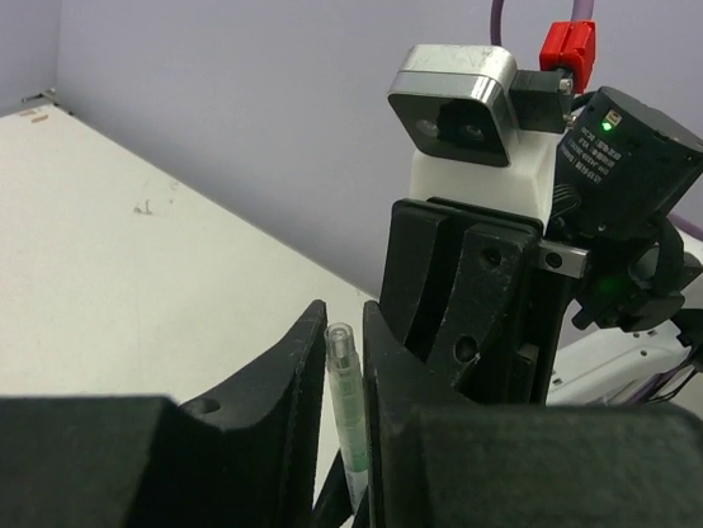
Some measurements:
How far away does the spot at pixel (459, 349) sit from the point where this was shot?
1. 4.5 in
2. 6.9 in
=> 2
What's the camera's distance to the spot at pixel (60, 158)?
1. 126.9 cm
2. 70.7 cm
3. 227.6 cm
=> 2
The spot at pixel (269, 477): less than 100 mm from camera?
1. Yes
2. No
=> 1
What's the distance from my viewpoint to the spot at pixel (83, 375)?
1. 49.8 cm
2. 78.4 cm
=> 1
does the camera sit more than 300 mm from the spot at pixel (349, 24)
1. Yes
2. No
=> 1
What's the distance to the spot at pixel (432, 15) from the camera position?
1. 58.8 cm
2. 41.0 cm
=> 1
